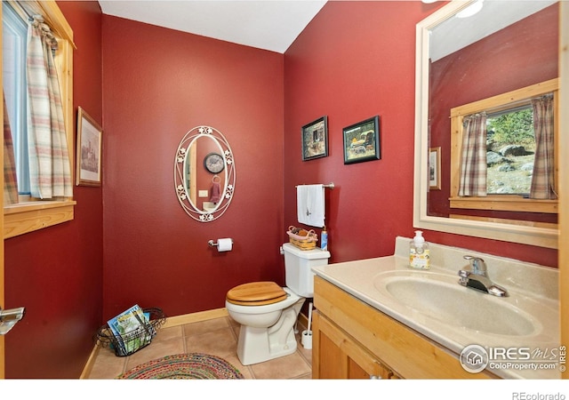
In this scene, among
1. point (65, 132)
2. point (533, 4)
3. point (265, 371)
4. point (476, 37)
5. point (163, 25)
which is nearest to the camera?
point (533, 4)

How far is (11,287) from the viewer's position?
86 cm

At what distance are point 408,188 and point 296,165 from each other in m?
1.23

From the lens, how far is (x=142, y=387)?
2.03 ft

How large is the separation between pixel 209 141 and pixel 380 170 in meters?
1.56

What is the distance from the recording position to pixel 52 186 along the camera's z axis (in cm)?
118

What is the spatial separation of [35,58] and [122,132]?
1.02m

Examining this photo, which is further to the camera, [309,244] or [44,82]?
[309,244]

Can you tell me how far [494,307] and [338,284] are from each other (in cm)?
51

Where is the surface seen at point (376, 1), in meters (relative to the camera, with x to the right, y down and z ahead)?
(0.54, -1.16, 1.48)

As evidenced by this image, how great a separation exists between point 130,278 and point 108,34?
1997 mm

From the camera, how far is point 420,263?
3.70ft

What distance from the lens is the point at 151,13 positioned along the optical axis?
6.61 feet

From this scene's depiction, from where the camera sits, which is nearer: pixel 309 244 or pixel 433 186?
pixel 433 186

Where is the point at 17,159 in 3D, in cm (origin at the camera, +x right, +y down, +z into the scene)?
(-118, -18, 111)

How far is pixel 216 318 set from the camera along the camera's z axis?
7.77 feet

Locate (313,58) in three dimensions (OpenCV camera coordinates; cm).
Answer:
(24, -117, 209)

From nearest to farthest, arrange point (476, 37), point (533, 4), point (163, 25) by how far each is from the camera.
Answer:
point (533, 4)
point (476, 37)
point (163, 25)

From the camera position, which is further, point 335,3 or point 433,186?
point 335,3

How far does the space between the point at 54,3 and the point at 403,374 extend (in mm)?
1991

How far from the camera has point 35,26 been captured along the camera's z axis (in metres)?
1.10

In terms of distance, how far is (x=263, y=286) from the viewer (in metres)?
1.87

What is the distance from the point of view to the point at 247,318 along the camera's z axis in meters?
1.66
